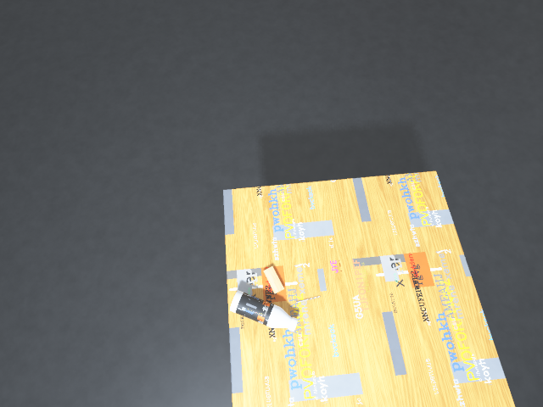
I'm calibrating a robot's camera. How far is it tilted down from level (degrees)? 67
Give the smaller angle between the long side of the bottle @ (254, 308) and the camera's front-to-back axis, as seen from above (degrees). 68
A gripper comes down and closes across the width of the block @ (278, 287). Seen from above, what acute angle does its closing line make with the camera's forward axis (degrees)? 63
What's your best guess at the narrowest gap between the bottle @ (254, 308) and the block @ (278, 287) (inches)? 1
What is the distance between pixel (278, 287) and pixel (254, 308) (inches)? 3
